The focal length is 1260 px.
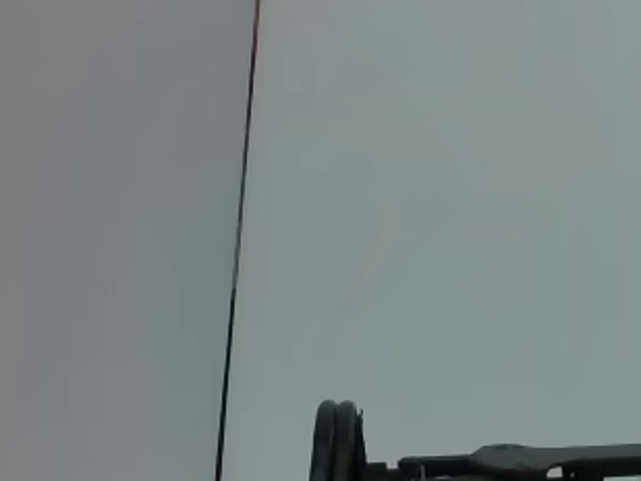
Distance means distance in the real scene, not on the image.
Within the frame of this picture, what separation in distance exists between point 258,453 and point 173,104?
26.0 centimetres

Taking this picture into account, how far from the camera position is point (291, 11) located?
0.862 metres

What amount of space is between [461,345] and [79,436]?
253 millimetres

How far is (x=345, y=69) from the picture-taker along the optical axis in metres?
0.848

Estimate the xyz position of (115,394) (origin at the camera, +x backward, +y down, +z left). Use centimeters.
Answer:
(-75.8, 9.3, 12.2)

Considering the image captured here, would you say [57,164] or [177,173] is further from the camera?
[177,173]

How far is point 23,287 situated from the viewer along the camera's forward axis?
0.665 metres

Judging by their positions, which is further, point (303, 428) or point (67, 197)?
point (303, 428)

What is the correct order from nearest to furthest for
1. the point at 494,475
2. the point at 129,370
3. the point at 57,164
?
the point at 494,475
the point at 57,164
the point at 129,370

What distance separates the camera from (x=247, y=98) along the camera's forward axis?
0.872 metres

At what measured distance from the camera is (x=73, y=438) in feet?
2.374

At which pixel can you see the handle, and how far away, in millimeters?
(337, 469), 429 millimeters

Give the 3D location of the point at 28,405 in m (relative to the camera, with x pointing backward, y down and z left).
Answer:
(-0.679, 0.088, 0.155)

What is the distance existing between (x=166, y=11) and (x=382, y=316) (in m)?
0.242

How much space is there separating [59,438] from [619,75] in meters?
0.397

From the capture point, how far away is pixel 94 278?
0.724 meters

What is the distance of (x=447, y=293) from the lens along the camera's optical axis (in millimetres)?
828

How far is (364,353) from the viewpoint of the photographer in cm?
85.3
